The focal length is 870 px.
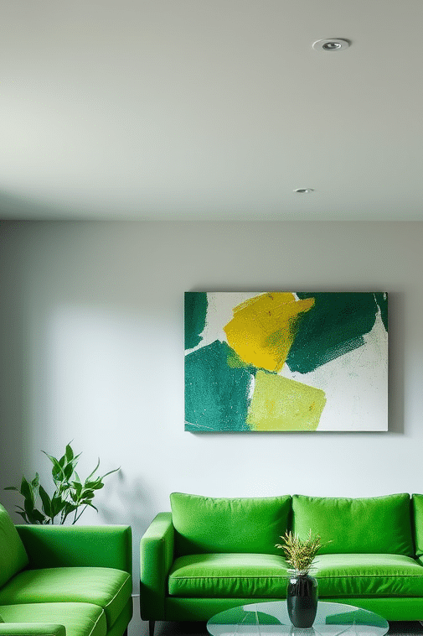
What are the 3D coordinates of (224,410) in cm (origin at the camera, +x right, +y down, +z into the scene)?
(9, 64, 592)

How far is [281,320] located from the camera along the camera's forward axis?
19.5 feet

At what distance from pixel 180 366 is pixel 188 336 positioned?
218 mm

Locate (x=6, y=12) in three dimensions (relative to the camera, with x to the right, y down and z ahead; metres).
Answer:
(-0.62, -0.92, 2.81)

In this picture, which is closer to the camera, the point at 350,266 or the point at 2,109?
the point at 2,109

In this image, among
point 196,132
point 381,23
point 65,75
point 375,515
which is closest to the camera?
point 381,23

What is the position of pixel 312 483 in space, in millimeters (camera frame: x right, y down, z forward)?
(697, 1150, 5908)

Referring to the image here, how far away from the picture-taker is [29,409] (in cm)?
606

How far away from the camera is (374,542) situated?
535 centimetres

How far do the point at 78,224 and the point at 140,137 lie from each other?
2159 mm

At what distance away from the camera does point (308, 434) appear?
19.5 feet

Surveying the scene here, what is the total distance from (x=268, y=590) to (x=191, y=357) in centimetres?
177

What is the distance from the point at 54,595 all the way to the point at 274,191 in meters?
2.58

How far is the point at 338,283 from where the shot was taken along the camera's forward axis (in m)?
6.01

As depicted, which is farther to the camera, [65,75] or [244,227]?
[244,227]

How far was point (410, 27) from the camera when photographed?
111 inches

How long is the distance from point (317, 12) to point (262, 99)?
828 millimetres

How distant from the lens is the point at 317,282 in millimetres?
6015

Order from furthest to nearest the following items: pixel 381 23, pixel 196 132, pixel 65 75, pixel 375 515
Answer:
pixel 375 515
pixel 196 132
pixel 65 75
pixel 381 23

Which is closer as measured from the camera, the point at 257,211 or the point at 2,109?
the point at 2,109

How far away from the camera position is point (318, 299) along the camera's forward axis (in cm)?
594

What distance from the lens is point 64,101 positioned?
11.9ft

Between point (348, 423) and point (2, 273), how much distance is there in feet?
8.53
